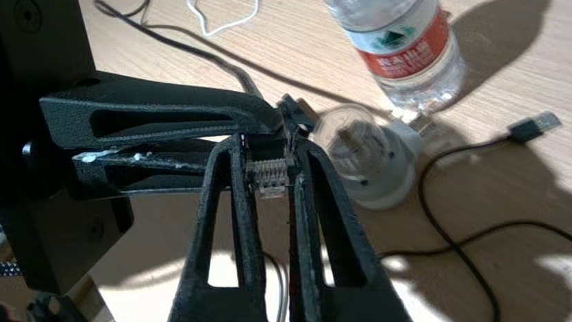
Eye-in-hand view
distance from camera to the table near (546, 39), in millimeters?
362

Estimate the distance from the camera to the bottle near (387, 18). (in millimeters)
294

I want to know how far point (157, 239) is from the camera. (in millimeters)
476

